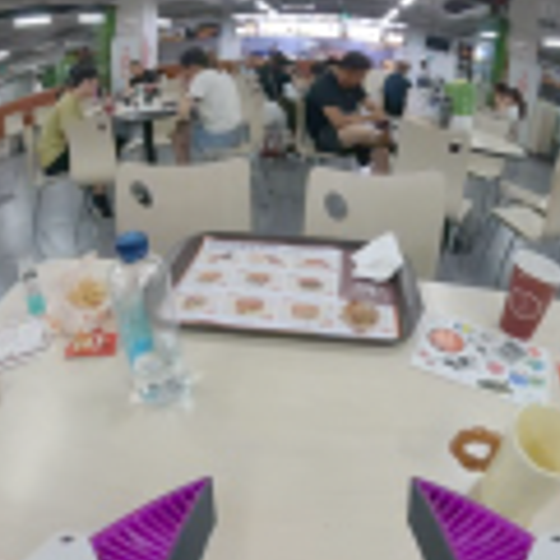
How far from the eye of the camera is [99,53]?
5607 mm

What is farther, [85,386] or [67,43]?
[67,43]

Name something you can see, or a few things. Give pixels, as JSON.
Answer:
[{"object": "water bottle", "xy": [150, 340]}]

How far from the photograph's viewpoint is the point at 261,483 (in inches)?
14.43

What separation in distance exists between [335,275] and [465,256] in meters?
2.062

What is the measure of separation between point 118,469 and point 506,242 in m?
2.999

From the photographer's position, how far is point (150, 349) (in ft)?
1.336

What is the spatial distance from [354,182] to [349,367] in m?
0.493

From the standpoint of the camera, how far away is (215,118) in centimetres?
257.4

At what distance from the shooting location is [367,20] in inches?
237.20

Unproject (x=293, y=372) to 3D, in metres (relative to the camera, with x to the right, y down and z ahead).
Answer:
(0.017, 0.116, 0.503)

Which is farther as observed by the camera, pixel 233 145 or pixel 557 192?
pixel 233 145

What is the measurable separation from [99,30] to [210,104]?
5129mm

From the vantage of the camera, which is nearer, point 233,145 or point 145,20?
point 233,145

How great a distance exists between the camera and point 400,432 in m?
0.419

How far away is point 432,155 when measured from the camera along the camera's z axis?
1692 millimetres

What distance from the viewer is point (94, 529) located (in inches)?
12.14

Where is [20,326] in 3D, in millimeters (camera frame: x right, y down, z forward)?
(-434, 60, 568)
